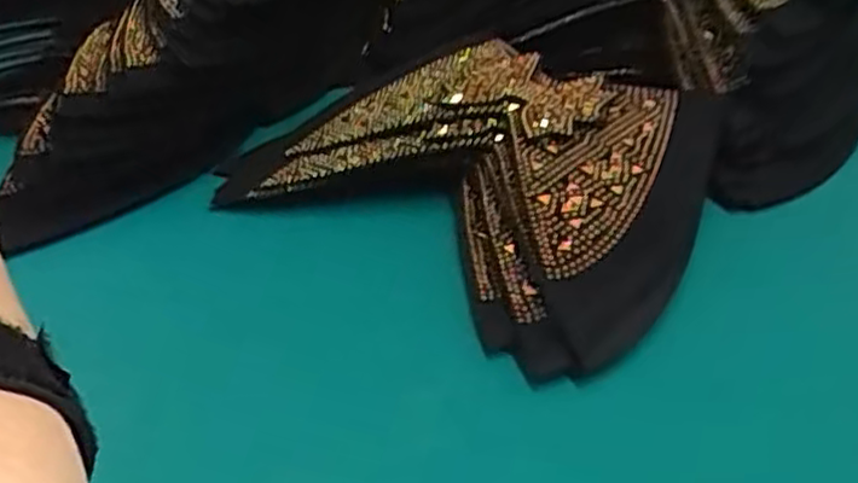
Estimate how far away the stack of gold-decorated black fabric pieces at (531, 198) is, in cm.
38.7
